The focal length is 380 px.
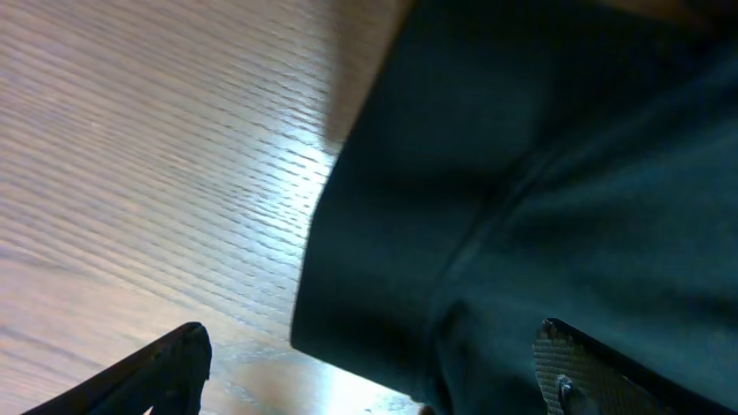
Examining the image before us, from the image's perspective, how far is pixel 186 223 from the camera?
0.552ft

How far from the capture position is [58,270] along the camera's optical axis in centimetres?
18.6

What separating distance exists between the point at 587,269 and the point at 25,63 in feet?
0.787

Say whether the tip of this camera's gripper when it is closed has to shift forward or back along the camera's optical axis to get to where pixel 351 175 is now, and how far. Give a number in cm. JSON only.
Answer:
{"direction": "forward", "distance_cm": 5.7}

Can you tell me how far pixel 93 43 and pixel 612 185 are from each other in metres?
0.204

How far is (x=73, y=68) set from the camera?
0.142 m

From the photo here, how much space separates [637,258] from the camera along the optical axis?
0.154m

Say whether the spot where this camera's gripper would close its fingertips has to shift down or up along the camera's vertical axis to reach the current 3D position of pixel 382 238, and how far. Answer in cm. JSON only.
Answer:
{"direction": "up", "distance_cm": 2.1}

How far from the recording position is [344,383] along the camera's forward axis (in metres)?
0.205

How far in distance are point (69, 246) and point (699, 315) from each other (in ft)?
0.960

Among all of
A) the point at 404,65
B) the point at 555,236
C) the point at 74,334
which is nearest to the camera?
the point at 404,65

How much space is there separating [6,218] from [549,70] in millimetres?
245

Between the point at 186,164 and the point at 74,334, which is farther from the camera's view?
the point at 74,334

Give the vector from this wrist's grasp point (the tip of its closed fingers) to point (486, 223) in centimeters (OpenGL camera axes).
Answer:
(4.8, 2.8, -6.0)

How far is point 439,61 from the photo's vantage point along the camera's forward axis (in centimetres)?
13.1

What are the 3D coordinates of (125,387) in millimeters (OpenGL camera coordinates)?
(-42, -31, -63)

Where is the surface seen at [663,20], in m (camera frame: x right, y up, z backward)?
(0.095, 0.061, -0.120)

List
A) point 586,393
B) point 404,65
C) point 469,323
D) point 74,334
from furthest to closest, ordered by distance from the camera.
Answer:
point 74,334 → point 469,323 → point 404,65 → point 586,393

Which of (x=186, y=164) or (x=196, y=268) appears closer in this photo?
(x=186, y=164)

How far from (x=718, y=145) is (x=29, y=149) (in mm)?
274

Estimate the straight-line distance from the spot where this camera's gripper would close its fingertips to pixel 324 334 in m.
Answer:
0.101

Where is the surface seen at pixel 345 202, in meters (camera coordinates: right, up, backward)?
(-0.011, 0.003, -0.158)

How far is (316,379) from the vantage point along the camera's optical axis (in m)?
0.205

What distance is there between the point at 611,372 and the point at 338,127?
0.371 ft

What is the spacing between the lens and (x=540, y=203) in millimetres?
150

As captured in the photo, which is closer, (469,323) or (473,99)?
(473,99)

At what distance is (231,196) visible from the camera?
16.0 centimetres
